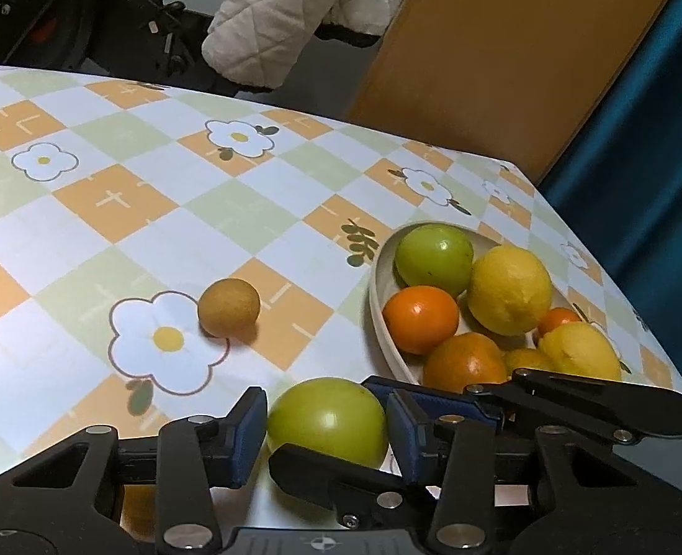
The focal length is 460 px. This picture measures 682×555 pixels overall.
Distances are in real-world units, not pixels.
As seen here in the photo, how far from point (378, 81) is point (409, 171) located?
0.247 metres

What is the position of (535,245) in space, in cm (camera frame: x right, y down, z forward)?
(20.1, -3.3, 45.1)

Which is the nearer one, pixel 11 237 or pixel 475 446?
pixel 475 446

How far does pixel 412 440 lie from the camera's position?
11.3 cm

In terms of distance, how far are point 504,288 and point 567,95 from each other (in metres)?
0.477

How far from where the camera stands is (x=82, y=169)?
0.247m

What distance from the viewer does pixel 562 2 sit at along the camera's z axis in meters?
0.495

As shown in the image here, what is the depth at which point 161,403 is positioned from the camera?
0.175m

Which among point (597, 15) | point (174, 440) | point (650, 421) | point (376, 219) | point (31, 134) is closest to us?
point (174, 440)

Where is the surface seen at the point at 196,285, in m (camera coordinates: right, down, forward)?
(-0.073, 0.004, 0.226)

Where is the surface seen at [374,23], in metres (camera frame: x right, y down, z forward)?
(0.060, -0.433, 0.708)

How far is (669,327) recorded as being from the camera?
51.9cm

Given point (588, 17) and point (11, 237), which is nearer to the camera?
point (11, 237)

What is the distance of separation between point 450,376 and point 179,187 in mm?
194

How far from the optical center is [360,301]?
27.2cm

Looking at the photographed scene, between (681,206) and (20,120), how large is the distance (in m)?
0.746

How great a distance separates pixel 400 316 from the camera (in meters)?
0.232

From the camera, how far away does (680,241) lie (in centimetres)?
51.5

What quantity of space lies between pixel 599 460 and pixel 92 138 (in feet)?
1.051

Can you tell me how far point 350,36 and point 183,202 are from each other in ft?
2.020

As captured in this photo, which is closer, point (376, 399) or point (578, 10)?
point (376, 399)

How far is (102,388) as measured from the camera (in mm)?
166

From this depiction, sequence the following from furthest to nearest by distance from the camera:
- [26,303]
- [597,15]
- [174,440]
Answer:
[597,15], [26,303], [174,440]
